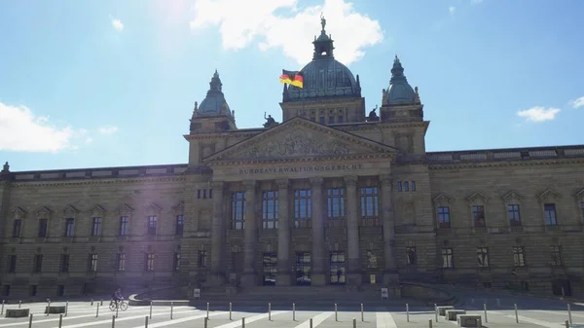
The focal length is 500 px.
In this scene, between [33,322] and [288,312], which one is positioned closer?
[33,322]

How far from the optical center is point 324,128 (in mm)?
56031

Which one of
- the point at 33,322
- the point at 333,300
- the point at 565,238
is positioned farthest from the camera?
the point at 565,238

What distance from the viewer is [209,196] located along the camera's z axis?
199ft

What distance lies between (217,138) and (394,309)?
33.4 meters

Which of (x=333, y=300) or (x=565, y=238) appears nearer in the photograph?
(x=333, y=300)

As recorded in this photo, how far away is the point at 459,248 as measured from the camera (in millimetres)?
55844

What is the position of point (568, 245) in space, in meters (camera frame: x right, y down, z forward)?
(29.78, 8.79, 54.03)

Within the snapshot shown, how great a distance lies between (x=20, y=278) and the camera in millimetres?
64625

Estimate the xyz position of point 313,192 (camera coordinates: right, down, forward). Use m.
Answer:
(2.41, 3.11, 55.28)

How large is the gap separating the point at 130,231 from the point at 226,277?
15.7 metres

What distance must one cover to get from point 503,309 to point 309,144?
27.8m

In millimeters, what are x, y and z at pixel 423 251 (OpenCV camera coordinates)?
(14275, 9482, 54375)

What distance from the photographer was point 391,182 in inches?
2186

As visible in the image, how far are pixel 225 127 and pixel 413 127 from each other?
23200mm

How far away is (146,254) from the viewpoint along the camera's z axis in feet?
206

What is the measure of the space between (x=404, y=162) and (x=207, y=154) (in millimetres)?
23966

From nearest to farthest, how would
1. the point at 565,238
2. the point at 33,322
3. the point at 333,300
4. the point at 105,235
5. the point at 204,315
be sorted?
the point at 33,322, the point at 204,315, the point at 333,300, the point at 565,238, the point at 105,235

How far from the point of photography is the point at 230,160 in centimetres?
5753

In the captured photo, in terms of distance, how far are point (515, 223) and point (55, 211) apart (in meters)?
57.2

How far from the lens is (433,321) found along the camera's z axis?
2711cm

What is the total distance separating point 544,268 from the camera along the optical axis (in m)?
53.9
